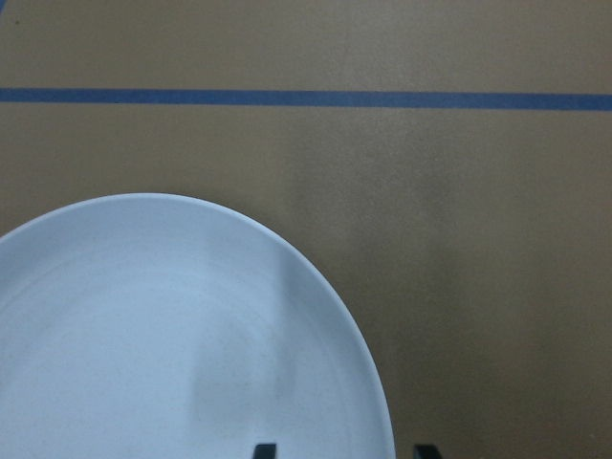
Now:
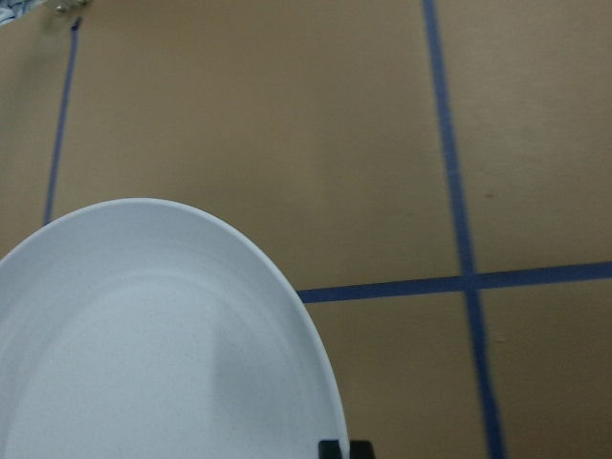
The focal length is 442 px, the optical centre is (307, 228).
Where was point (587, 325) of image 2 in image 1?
[30, 137]
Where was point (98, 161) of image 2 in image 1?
out of view
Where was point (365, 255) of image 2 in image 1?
out of view
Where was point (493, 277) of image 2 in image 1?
out of view
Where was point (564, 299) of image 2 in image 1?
[24, 114]
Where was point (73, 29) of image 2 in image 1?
out of view
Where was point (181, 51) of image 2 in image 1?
out of view
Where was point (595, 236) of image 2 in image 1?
[75, 63]
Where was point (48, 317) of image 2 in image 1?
out of view
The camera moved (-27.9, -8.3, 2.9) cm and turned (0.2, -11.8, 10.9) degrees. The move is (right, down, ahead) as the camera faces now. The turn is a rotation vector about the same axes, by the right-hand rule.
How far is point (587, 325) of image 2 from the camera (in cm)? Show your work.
Match in image 1: (30, 137)
Lens distortion: small
Corrected for the turn = (30, 137) rotated by (-0.2, 11.8, -10.9) degrees = (133, 188)
Disparity in x = 133 - 587 = -454 px
Pixels from centre = 133 - 307 = -174 px
Depth = (focal length * move right - pixels from centre * move ahead) / disparity = (442 * (-27.9) - (-174) * 2.9) / (-454) = (-12331.8 - (-504.6)) / (-454) = -11827.2 / (-454) = 26.1 cm
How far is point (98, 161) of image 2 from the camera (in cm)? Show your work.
Match in image 1: out of view, so can't triangulate
Depth by eye: about 44.9 cm
